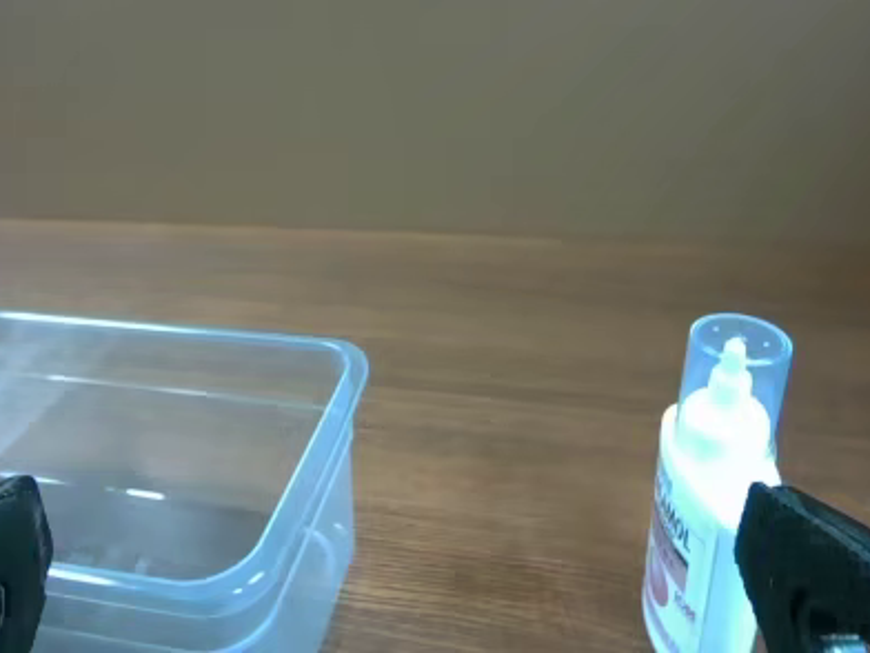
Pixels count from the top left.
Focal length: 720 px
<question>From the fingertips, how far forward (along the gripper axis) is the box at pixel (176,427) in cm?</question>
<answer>20.0 cm</answer>
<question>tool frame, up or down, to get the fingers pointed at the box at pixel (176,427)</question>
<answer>down</answer>
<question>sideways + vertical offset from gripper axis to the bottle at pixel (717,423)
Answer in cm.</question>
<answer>9.5 cm right, 7.1 cm down</answer>
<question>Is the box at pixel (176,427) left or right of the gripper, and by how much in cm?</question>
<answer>11.3 cm left</answer>
